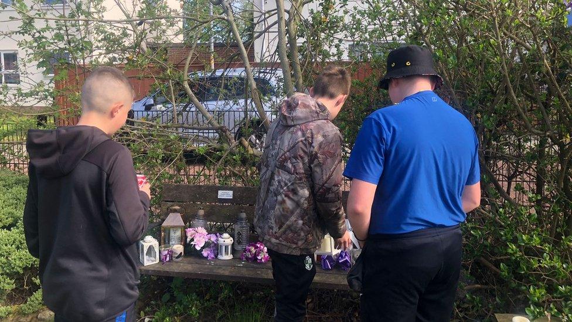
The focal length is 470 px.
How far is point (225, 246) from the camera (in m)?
3.69
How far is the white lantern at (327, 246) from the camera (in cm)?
331.1
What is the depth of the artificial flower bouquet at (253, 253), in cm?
362.7
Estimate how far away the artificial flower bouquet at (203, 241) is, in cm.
375.8
